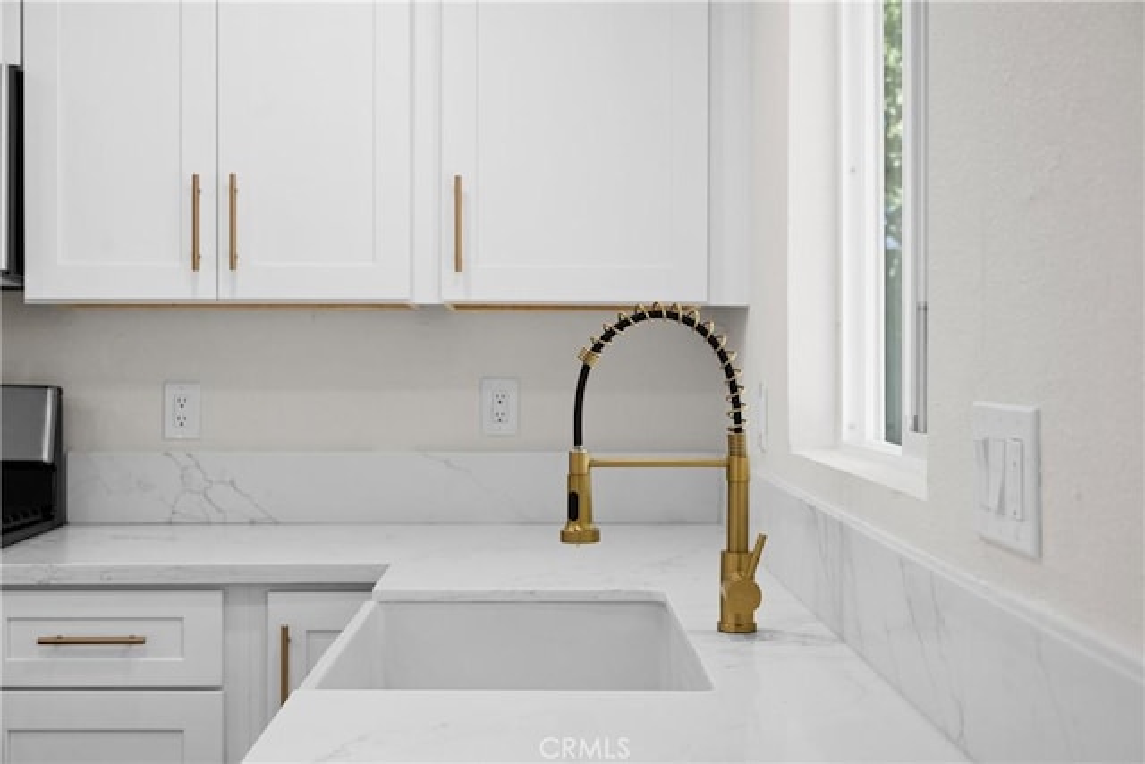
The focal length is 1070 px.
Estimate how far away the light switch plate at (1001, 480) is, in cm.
88.6
